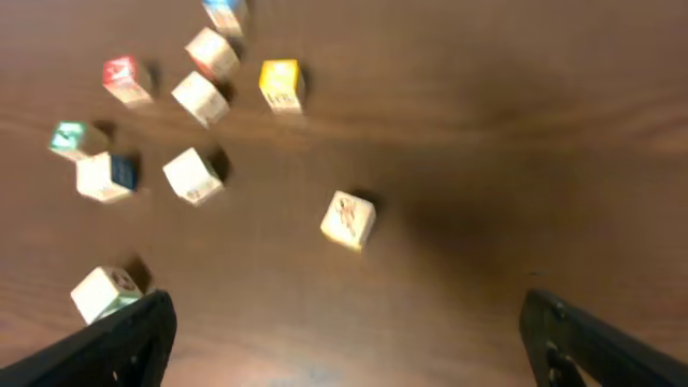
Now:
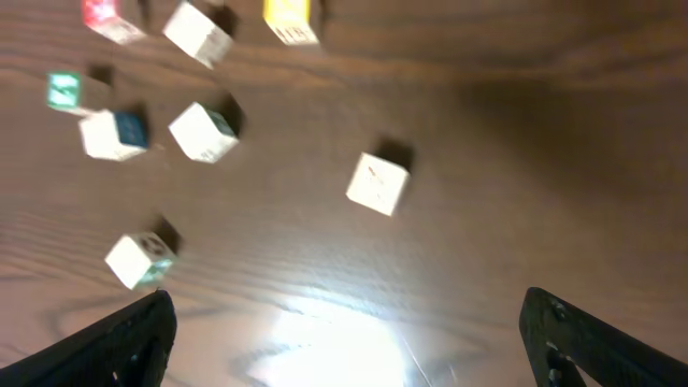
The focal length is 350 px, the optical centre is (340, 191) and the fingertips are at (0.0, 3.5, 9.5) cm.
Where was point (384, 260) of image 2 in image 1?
[352, 294]
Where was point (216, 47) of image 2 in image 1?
[214, 109]
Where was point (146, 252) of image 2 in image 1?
[115, 284]
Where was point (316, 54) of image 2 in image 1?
[298, 118]
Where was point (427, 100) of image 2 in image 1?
[389, 156]
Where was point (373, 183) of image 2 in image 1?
[345, 217]
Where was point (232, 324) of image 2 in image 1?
[195, 369]
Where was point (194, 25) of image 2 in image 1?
[198, 86]
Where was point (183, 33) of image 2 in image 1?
[188, 94]
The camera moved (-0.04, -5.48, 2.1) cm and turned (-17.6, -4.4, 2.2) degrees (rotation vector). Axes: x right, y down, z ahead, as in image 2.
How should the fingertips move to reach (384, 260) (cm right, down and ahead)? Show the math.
Same point in image 1: (352, 294)
Lens distortion: small
Without the rotation = (352, 294) rotated by (17.6, 4.4, -2.2) degrees = (380, 183)
Disparity in y = 183 - 260 = -77 px
Pixels from centre = 183 - 191 = -8 px
Depth = (focal length × move down - pixels from centre × move ahead) / disparity = (350 × (-5.48) - (-8) × 2.1) / (-77) = (-1918 - (-16.8)) / (-77) = -1901.2 / (-77) = 24.7 cm
Right of the camera = (x - centre x) × depth / focal length = (384 - 340) × 24.7 / 350 = 3.1 cm
Down from the camera = (y - centre y) × depth / focal length = (260 - 191) × 24.7 / 350 = 4.9 cm
Offset = (right, down, depth) - fingertips = (3.1, 4.9, 24.7) - (0.0, 3.5, 9.5) = (3.1, 1.4, 15.2) cm
Would the fingertips close on that exact spot? no
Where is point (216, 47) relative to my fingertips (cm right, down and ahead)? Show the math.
Same point in image 1: (214, 109)
Lens distortion: small
Without the rotation = (214, 109) rotated by (17.6, 4.4, -2.2) degrees = (224, -8)
Disparity in y = -8 - 47 = -55 px
Pixels from centre = -8 - 191 = -199 px
Depth = (focal length × move down - pixels from centre × move ahead) / disparity = (350 × (-5.48) - (-199) × 2.1) / (-55) = (-1918 - (-417.9)) / (-55) = -1500.1 / (-55) = 27.3 cm
Right of the camera = (x - centre x) × depth / focal length = (216 - 340) × 27.3 / 350 = -9.7 cm
Down from the camera = (y - centre y) × depth / focal length = (47 - 191) × 27.3 / 350 = -11.2 cm
Offset = (right, down, depth) - fingertips = (-9.7, -11.2, 27.3) - (0.0, 3.5, 9.5) = (-9.7, -14.7, 17.8) cm
Would the fingertips close on that exact spot? no
